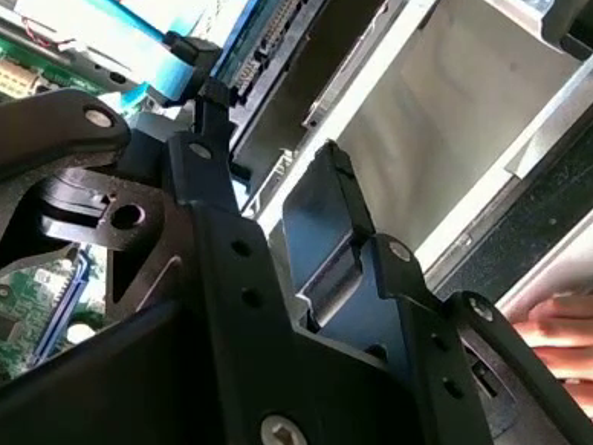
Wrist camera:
- Tell me the distance between the camera and the bay wall at <460, 81>. Report lengths in inches. Return JSON.
- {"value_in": 9.3}
- i need the depth for the disk at <268, 49>
Report lengths in inches. Return JSON.
- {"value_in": 6.1}
- How far from the camera would you say the spot at <223, 173> is in inches? Return JSON.
- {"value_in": 4.4}
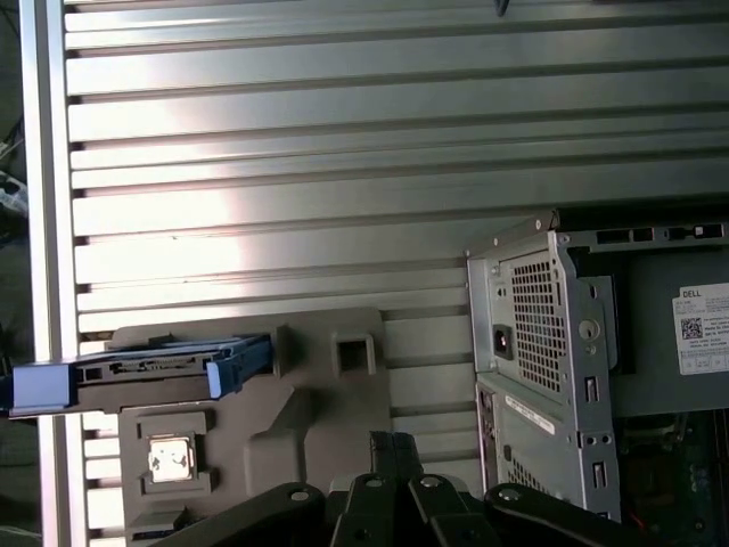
- Tell me the distance between the camera and the small chip at <172, 459>. Report lengths in inches. Return JSON.
- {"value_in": 13.6}
- i need the depth for the disk at <149, 369>
Report lengths in inches. Return JSON.
- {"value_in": 8.6}
- How far from the camera would you say the grey fixture at <332, 399> is in inches? Return JSON.
- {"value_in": 14.4}
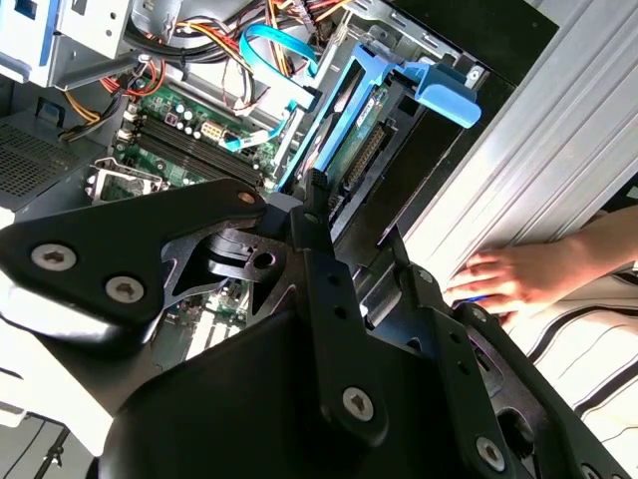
- Tell me the distance between the camera and the disk at <344, 105>. Report lengths in inches. Return JSON.
- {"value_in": 6.7}
- i need the depth for the spot at <631, 369>
Report lengths in inches. Return JSON.
- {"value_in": 19.7}
- How far from the camera would you say the spot at <244, 78> is in inches? Return JSON.
- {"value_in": 14.0}
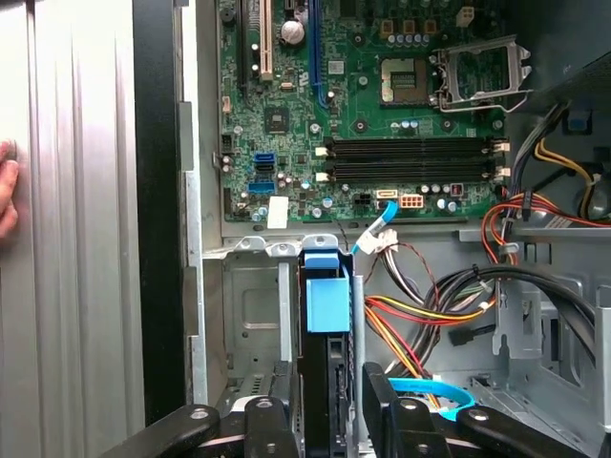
- Tell me the distance between the camera and the disk at <325, 320>. Report lengths in inches. Return JSON.
- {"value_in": 7.3}
- i need the depth for the green motherboard at <382, 106>
Report lengths in inches. Return JSON.
- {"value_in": 12.8}
- How far from the camera would you say the drive cage at <250, 316> is in inches? Return JSON.
- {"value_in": 13.4}
